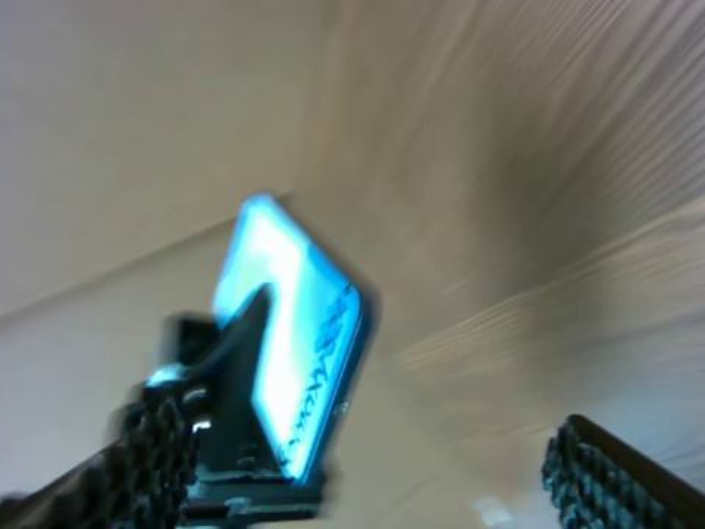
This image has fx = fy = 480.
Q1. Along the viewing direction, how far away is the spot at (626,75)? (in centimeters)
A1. 28

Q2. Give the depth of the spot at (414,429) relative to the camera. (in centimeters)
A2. 91

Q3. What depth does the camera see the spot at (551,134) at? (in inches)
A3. 14

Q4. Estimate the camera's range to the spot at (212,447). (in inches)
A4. 8

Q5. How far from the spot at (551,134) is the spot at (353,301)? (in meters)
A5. 0.27

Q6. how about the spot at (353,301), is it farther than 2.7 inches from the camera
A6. Yep.

